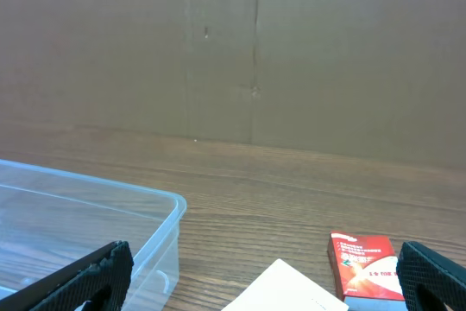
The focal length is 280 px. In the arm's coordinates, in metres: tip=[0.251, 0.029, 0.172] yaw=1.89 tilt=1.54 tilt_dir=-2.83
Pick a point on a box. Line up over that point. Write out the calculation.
Box: at (60, 212)
Where the gripper would land: below the picture
Error right in the picture ≈ -0.235 m
Error up in the picture ≈ 0.201 m
Picture right, in the arm's axes = (cos(yaw), sin(yaw)) = (cos(1.89), sin(1.89)) = (-0.314, 0.949)
Picture up, in the arm's axes = (-sin(yaw), cos(yaw)) = (-0.949, -0.314)
Move = error right * picture right + error up * picture up = -0.235 * (-0.314, 0.949) + 0.201 * (-0.949, -0.314) = (-0.117, -0.286) m
Goal = tip + move = (0.251, 0.029) + (-0.117, -0.286) = (0.134, -0.257) m
Length of the move = sqrt((-0.117)^2 + (-0.286)^2) = 0.309 m
Lined up to begin with (within 0.02 m)? 0.309 >= 0.02, so no
